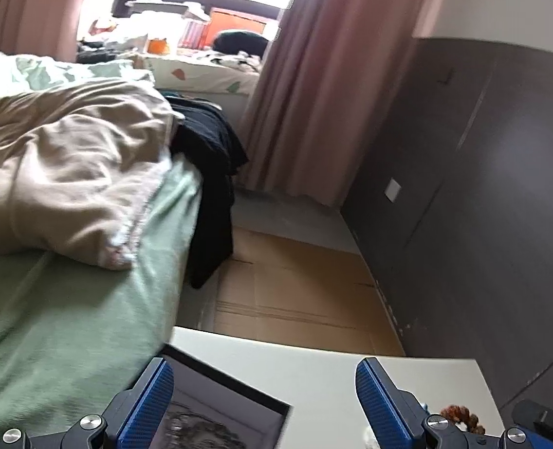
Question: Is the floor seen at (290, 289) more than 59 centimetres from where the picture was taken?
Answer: Yep.

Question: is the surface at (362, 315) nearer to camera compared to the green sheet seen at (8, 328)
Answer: Nope.

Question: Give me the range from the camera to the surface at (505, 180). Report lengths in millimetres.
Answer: 711 millimetres.

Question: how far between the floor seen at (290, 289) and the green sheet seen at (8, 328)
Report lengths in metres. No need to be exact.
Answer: 0.95 metres.

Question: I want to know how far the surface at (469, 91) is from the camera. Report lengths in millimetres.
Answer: 896 millimetres.

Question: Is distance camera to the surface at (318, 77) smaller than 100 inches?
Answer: Yep.

